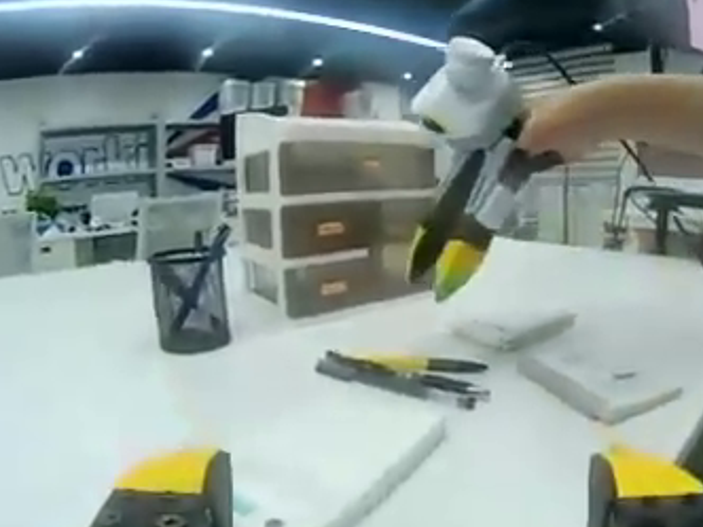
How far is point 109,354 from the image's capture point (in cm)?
42.2

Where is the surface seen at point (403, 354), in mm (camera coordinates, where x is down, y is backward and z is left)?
(83, -399, -46)

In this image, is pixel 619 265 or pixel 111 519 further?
pixel 619 265

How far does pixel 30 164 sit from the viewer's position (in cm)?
408.2

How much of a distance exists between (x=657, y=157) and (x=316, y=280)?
87.1cm

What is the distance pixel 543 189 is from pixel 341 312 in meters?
5.088

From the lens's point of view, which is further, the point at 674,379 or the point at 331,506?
the point at 674,379

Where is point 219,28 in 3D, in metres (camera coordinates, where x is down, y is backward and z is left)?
(-2.504, -4.234, 1.515)

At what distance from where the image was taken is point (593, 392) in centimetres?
25.9

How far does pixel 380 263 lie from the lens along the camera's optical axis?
21.88 inches

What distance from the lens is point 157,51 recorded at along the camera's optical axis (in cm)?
451.8

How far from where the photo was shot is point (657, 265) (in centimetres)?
69.5

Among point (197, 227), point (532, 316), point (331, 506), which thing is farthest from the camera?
point (197, 227)

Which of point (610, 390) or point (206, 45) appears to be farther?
point (206, 45)

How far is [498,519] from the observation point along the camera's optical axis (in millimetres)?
177

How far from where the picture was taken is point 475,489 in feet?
0.665

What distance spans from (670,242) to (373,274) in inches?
35.20

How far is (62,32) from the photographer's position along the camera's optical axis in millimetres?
3496

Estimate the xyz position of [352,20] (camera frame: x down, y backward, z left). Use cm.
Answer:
(-250.0, -413.4, 5.3)

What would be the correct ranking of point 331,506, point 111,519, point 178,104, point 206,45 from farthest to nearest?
point 178,104
point 206,45
point 331,506
point 111,519

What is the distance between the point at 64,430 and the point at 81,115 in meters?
5.488

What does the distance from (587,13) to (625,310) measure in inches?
186.89

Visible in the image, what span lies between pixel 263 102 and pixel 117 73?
6.480ft
